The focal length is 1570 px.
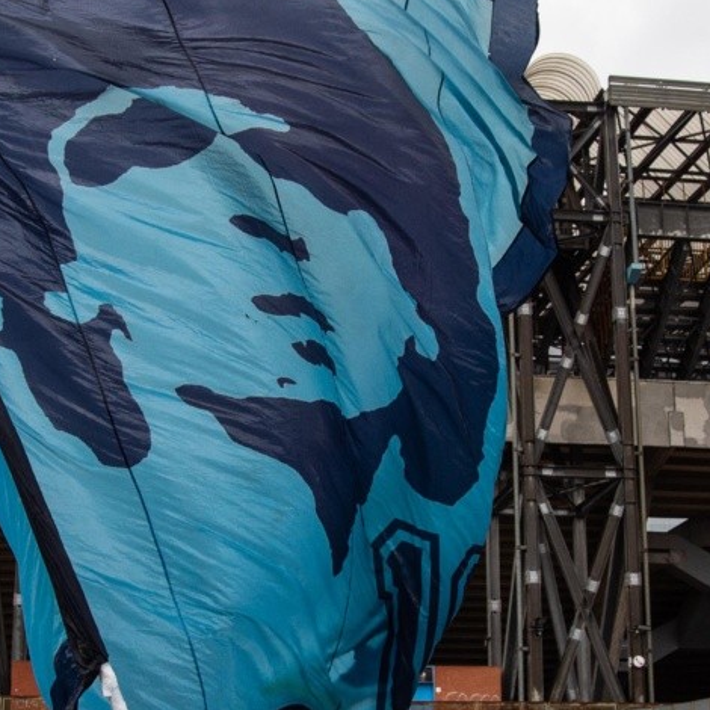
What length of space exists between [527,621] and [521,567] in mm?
1220

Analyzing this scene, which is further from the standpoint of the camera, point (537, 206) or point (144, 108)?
point (537, 206)

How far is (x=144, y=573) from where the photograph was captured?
6610mm

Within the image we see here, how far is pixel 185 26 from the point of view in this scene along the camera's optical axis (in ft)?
28.3

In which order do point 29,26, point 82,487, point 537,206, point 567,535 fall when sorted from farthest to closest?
point 567,535 → point 537,206 → point 29,26 → point 82,487

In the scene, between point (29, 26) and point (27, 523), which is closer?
point (27, 523)

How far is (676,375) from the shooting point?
48.0 meters

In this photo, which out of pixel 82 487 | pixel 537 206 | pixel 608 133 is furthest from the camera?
pixel 608 133

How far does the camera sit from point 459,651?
4726 cm

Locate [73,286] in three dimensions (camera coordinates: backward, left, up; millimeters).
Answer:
(-7283, 1311, 320)

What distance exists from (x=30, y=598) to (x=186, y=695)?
2.72 feet

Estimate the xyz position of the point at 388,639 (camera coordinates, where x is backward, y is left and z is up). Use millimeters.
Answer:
(-7898, -174, -1445)

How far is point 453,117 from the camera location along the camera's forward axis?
31.2 ft

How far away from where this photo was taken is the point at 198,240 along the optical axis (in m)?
7.77

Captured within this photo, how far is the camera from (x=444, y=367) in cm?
858

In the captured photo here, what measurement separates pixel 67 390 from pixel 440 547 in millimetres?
2460

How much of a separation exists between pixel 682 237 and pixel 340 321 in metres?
31.4

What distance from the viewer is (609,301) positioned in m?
41.1

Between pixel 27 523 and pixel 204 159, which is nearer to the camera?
pixel 27 523

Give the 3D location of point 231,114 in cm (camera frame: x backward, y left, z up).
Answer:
(-833, 65, 127)

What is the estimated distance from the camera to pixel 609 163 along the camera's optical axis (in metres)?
35.3

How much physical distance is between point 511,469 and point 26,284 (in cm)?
2947

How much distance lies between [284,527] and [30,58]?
276 centimetres
